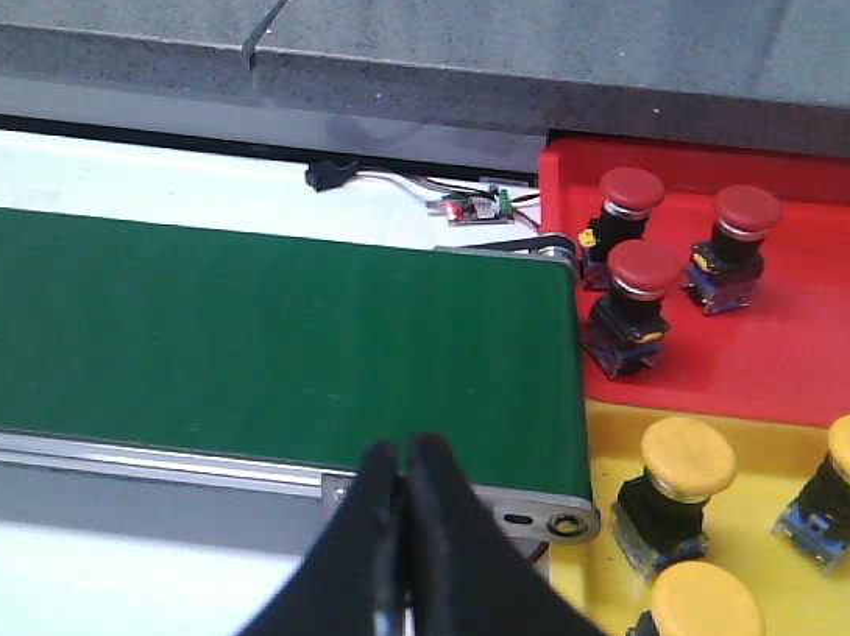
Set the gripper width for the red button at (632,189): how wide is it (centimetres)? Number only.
3.6
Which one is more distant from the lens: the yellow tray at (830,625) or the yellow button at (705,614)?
yellow tray
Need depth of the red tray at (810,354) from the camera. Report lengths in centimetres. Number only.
45.8
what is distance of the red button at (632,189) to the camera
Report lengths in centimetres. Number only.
45.2
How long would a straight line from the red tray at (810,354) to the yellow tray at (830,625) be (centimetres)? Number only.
16.9
